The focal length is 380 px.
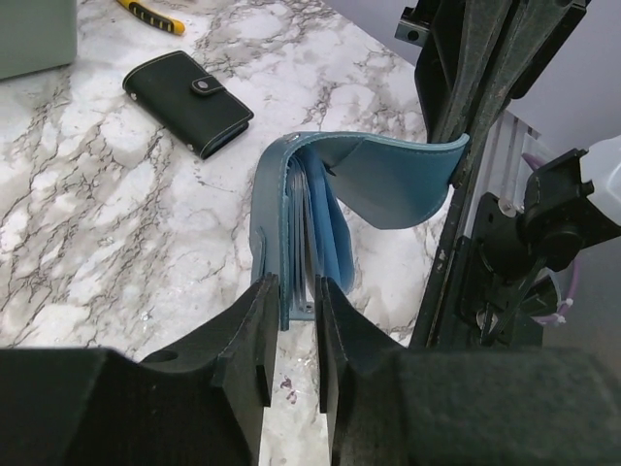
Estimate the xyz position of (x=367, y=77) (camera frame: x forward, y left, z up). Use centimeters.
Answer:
(53.6, -7.6, 22.7)

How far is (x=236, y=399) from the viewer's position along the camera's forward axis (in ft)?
0.268

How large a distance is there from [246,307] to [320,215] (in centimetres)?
5.5

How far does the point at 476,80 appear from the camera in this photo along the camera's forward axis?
153mm

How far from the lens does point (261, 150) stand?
0.402 m

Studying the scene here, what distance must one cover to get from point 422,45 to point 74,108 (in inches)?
12.17

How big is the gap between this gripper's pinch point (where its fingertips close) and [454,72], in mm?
115

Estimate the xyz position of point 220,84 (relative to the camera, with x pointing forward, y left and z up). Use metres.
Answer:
(0.387, 0.095, 0.156)

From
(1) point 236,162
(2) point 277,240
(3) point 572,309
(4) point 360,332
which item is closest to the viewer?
(4) point 360,332

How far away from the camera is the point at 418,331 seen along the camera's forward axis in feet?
1.236

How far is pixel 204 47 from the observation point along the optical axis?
1.442ft

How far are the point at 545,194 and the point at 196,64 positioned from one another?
1.205 ft

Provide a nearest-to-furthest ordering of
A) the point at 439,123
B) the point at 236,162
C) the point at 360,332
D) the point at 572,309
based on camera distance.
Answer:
the point at 360,332, the point at 439,123, the point at 236,162, the point at 572,309

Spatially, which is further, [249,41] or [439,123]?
[249,41]

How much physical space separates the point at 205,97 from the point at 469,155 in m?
0.292

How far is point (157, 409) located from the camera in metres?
0.048

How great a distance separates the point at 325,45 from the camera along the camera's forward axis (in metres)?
0.532

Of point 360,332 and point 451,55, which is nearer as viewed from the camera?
point 360,332

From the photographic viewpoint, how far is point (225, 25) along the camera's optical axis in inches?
18.52

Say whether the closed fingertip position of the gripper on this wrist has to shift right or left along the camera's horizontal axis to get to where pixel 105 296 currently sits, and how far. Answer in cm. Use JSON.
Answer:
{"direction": "left", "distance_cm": 15.0}

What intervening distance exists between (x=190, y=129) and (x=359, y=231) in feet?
0.642

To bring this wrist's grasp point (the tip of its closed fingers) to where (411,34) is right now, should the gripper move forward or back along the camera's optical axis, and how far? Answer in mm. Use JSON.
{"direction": "forward", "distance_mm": 56}

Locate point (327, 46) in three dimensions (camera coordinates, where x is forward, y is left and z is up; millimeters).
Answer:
(534, -19, 270)

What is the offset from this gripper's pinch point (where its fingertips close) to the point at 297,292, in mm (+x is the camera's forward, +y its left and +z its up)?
(3, 0, -3)

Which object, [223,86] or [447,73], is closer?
[447,73]

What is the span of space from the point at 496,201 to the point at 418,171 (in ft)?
1.349

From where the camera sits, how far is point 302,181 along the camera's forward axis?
0.149 metres
